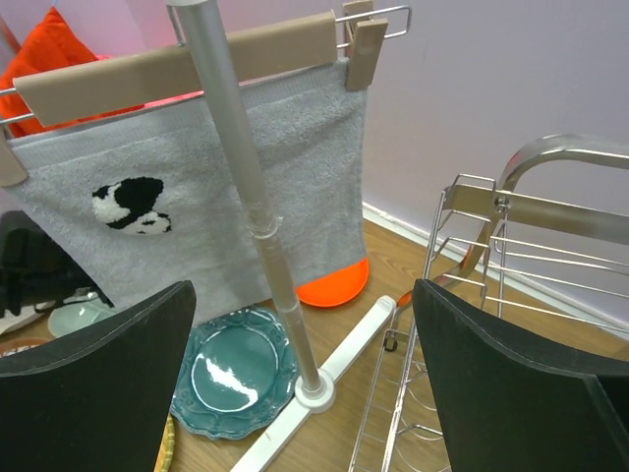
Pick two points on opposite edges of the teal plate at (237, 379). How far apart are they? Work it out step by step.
True span ≈ 19.6 cm
Edges: (221, 437), (256, 308)
Apparent span = √((256 - 221)² + (437 - 308)²) = 134 px
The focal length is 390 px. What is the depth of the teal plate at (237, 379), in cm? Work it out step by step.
Depth = focal length × true span / apparent span = 390 × 19.6 / 134 = 57.0 cm
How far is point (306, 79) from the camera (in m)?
0.256
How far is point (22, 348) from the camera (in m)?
0.624
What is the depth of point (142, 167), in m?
0.251
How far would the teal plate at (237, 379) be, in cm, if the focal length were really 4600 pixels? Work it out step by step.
Depth = focal length × true span / apparent span = 4600 × 19.6 / 134 = 672.8 cm
